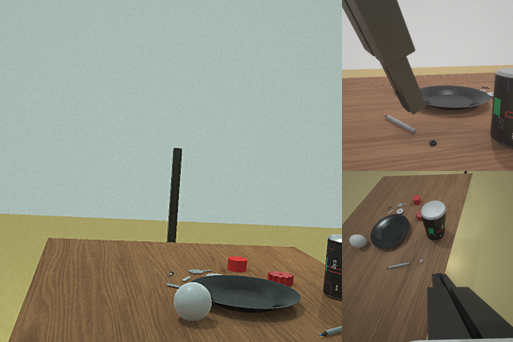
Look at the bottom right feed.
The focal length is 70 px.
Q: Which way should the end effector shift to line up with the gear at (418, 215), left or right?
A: left
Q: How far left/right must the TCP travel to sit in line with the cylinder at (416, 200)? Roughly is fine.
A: left: 7 centimetres
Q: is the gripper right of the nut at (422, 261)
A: yes
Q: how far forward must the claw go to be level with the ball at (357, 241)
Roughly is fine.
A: 17 centimetres
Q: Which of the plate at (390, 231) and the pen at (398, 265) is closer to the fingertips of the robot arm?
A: the pen
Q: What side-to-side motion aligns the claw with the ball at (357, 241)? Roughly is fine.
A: left: 31 centimetres
